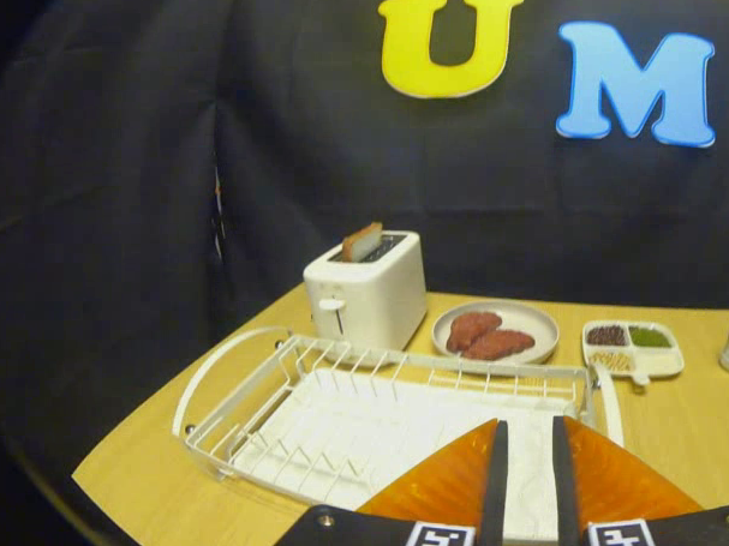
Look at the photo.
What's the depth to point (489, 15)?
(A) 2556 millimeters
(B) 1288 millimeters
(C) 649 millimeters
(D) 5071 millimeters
(C) 649 millimeters
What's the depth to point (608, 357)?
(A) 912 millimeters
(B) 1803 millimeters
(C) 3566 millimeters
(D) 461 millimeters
(D) 461 millimeters
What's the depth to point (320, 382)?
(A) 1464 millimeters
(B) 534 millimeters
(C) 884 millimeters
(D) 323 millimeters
(B) 534 millimeters
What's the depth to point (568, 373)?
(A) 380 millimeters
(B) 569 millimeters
(A) 380 millimeters
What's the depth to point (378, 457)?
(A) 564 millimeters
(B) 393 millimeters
(B) 393 millimeters
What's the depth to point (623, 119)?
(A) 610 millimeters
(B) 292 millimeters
(A) 610 millimeters
